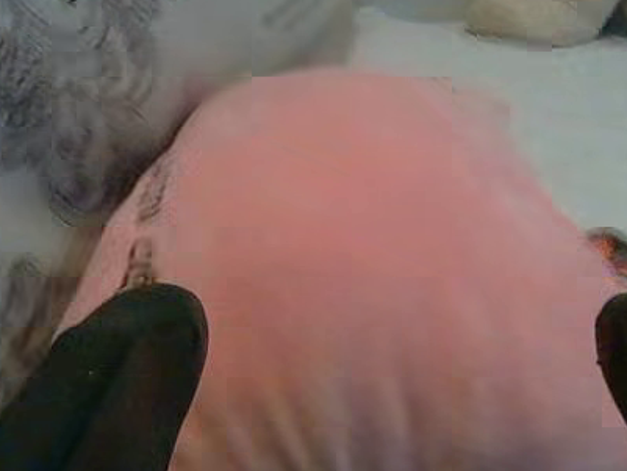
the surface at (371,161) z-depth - 11.1 inches
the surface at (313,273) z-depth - 8.8 inches
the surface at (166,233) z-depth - 9.8 inches
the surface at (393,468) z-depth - 8.1 inches
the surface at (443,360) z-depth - 8.1 inches
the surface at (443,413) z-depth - 7.9 inches
